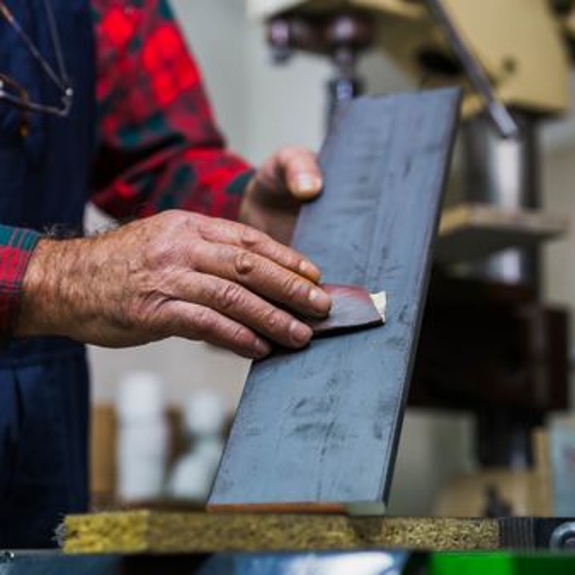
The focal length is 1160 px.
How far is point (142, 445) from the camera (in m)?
2.305
